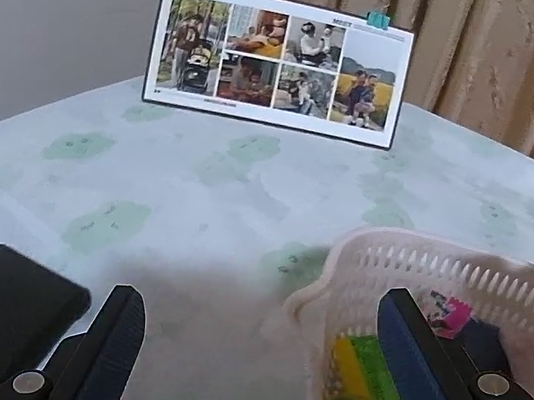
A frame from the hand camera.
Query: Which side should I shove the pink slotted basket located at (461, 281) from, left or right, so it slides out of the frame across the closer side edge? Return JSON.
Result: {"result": "left"}
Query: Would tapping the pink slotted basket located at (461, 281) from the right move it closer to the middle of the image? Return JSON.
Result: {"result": "yes"}
